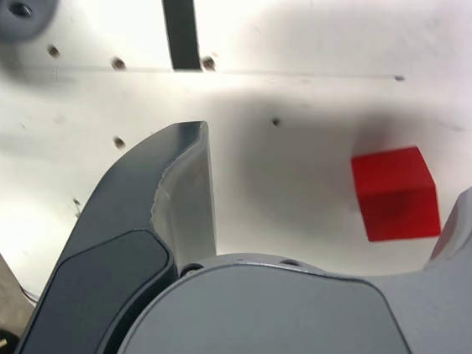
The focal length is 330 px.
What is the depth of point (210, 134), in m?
0.239
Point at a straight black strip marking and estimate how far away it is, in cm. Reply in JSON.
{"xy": [177, 13], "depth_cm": 19.6}
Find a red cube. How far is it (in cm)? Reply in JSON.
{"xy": [395, 192], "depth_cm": 18.0}
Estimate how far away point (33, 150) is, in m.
0.299
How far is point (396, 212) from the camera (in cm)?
18.6
